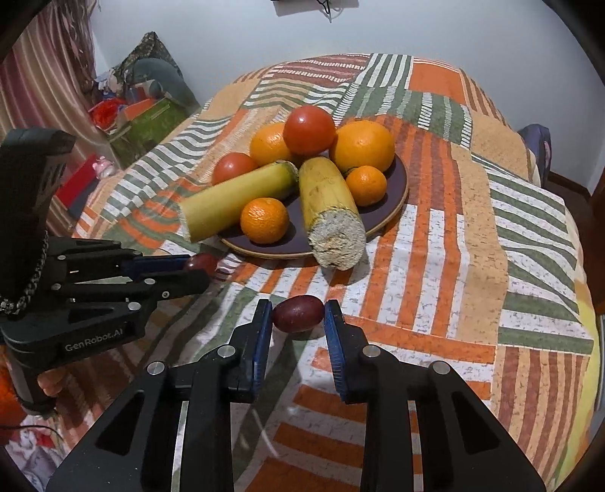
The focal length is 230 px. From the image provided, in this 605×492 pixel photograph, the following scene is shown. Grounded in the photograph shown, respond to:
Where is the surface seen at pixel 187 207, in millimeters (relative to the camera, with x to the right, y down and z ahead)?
(-81, -32, 161)

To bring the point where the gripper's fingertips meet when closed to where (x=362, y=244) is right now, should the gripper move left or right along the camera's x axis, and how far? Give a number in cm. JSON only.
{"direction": "right", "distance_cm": 3.6}

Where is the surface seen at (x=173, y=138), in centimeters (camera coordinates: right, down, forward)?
(-24.5, -22.5, 38.4)

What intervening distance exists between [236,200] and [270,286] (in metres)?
0.073

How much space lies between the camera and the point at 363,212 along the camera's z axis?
0.172 m

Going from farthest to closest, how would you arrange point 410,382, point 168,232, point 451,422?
point 168,232
point 410,382
point 451,422

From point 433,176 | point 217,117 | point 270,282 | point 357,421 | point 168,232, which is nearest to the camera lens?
point 357,421

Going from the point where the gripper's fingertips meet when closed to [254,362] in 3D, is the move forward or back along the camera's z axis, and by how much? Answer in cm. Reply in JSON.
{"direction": "back", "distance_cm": 5.3}

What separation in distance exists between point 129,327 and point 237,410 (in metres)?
0.073

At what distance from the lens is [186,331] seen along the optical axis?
149 millimetres

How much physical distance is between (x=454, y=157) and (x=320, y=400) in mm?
306

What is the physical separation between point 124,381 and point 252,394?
0.466 ft

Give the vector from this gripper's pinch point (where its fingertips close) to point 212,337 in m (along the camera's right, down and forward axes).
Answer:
(-0.058, 0.022, 0.015)

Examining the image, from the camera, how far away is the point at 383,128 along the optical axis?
0.593 ft

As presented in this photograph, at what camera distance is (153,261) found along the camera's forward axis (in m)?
0.148

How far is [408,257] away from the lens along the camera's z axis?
14.2 cm

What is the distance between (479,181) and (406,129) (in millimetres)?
138

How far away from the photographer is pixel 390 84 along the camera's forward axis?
0.325 metres

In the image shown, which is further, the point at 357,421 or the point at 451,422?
the point at 357,421

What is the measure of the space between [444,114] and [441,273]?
0.926ft

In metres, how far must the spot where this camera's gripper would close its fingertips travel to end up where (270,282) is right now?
0.045

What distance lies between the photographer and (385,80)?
34.0 centimetres

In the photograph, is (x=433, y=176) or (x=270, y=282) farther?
(x=433, y=176)

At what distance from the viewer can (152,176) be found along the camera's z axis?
335 millimetres

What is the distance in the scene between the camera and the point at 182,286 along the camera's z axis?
0.139 metres

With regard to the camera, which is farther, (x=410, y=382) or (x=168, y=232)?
(x=168, y=232)

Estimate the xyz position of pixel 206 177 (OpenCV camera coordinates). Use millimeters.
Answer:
(-125, -103, 300)
